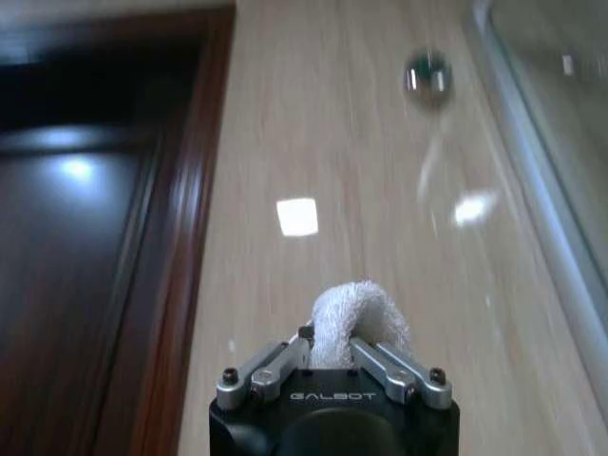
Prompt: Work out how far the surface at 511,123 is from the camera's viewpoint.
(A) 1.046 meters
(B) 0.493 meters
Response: B

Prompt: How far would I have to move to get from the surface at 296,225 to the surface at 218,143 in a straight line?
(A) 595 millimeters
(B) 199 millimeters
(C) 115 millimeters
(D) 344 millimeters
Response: B

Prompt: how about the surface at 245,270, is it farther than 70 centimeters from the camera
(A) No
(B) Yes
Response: A

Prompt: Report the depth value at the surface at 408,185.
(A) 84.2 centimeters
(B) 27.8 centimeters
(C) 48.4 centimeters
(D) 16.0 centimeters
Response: C

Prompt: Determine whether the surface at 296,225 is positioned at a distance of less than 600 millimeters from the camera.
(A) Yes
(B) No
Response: A

